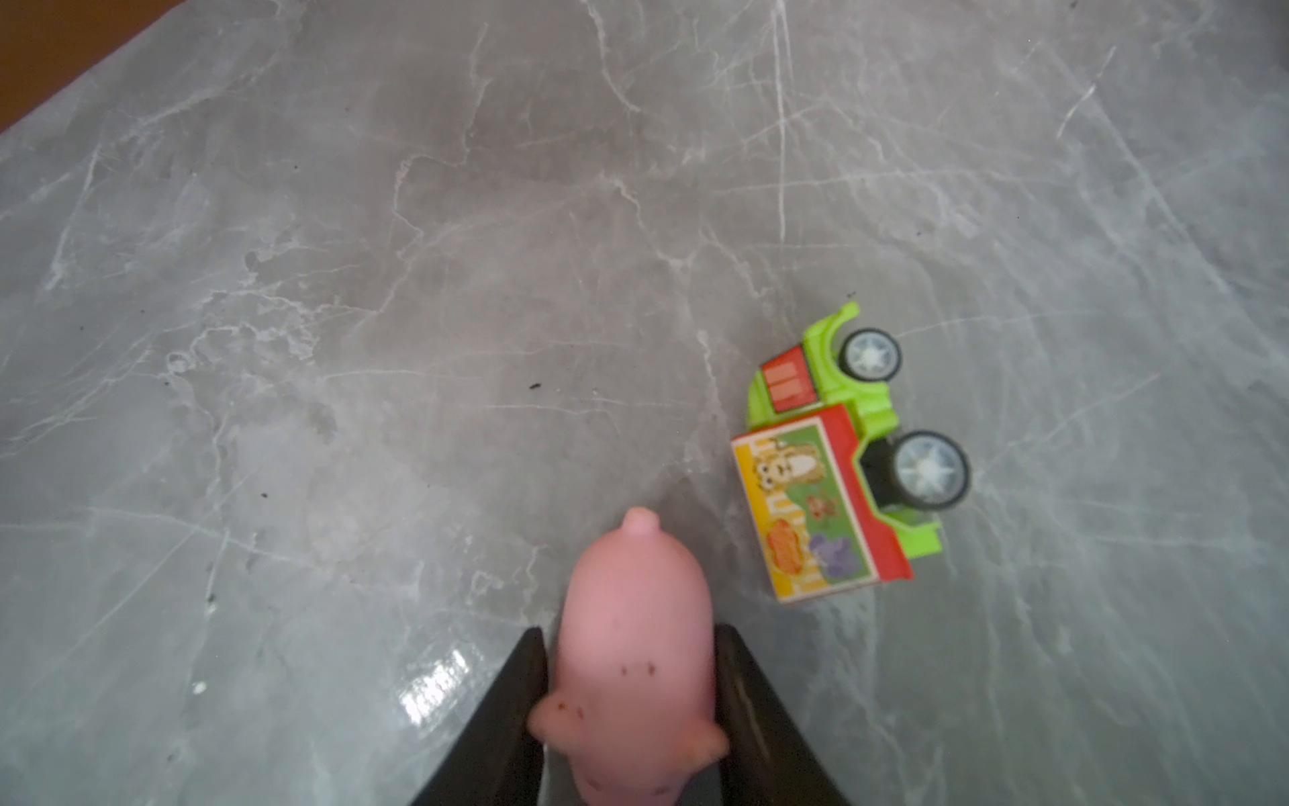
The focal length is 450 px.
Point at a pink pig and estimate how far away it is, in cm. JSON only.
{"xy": [624, 714], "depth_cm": 7.6}
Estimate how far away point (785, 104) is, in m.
0.147
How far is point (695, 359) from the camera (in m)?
0.122
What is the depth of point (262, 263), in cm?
14.8
